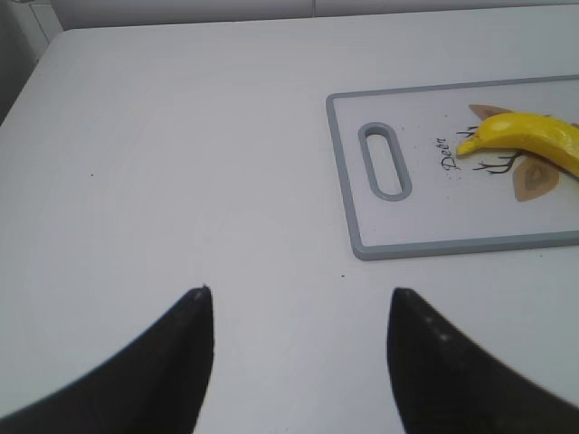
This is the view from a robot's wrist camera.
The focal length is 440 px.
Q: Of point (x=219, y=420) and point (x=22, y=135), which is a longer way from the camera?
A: My answer is point (x=22, y=135).
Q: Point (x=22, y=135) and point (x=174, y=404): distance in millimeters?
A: 536mm or so.
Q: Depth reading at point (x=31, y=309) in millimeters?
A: It's about 379mm away.
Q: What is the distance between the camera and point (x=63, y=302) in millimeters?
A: It's roughly 382mm from the lens.
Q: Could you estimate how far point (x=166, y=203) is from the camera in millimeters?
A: Around 444mm.
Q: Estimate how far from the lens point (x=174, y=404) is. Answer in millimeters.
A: 86mm, roughly.
